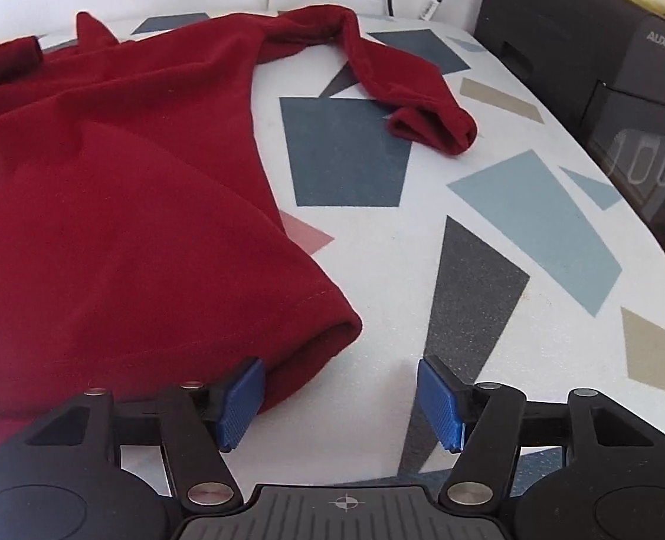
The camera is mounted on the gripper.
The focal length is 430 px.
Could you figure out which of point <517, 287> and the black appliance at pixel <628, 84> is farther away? The black appliance at pixel <628, 84> is the more distant one.
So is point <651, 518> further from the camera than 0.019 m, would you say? yes
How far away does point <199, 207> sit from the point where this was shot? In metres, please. Its depth is about 0.179 m.
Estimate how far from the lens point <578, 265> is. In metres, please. 0.239 m.
